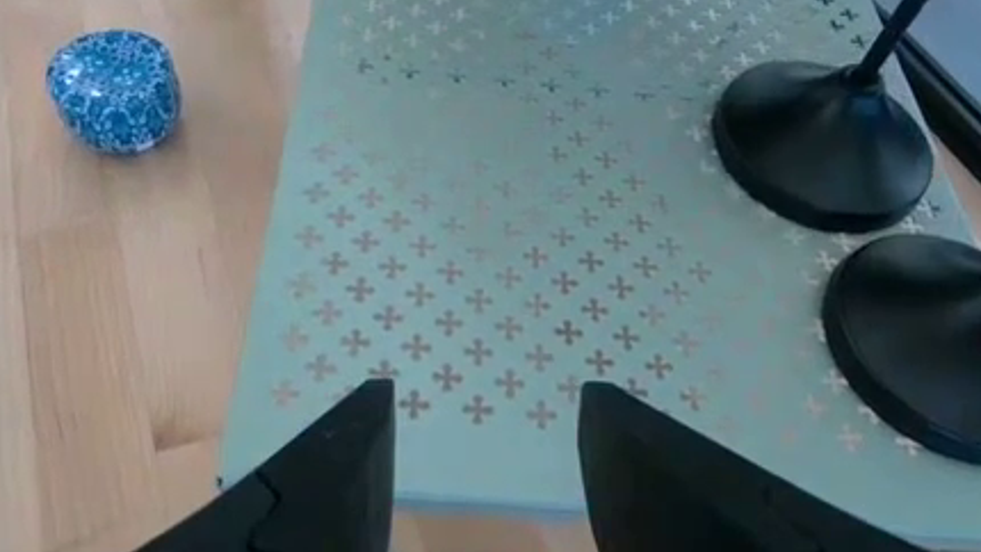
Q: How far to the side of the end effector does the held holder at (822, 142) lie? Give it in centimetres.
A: Something like 10.8 cm right.
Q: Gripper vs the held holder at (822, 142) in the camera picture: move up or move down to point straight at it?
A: The gripper should go up.
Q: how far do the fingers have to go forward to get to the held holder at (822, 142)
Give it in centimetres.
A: About 12.6 cm along the axis.
